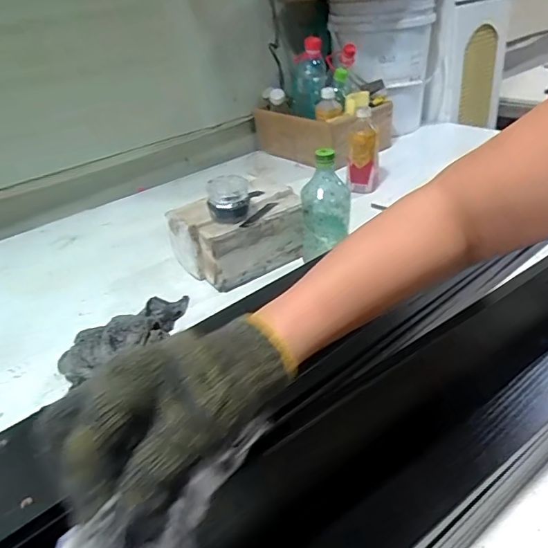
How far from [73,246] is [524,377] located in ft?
2.854

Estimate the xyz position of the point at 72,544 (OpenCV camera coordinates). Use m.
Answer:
(-0.087, 0.117, 0.199)

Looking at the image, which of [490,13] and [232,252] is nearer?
[232,252]

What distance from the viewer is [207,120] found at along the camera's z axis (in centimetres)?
138.4

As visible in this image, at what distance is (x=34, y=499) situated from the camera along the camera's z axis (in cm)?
32.6

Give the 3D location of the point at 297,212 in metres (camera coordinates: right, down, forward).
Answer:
(0.041, -0.106, 0.791)

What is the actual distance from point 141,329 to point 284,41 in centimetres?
96.0

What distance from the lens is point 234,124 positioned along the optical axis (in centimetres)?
137.2

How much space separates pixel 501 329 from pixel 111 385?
1.166 ft

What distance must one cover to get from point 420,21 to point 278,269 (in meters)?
0.892

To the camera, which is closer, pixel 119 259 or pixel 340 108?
pixel 119 259

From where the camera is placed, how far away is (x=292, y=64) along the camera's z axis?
1.305 m

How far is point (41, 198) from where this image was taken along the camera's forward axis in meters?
1.087

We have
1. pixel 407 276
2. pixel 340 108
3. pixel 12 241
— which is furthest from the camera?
pixel 340 108

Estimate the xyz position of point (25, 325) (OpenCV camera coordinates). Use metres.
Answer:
(-0.399, 0.083, 0.736)

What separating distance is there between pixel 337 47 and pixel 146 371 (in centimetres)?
129.9

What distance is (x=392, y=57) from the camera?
4.092ft

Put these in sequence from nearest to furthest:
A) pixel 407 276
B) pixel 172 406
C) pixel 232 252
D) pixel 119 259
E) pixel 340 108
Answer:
1. pixel 172 406
2. pixel 407 276
3. pixel 232 252
4. pixel 119 259
5. pixel 340 108

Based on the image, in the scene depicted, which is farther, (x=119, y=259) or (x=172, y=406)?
(x=119, y=259)

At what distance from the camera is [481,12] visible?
1.378 metres

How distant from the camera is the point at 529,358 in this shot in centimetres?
44.1

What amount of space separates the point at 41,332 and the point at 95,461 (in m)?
0.577

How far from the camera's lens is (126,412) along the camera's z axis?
0.731 ft
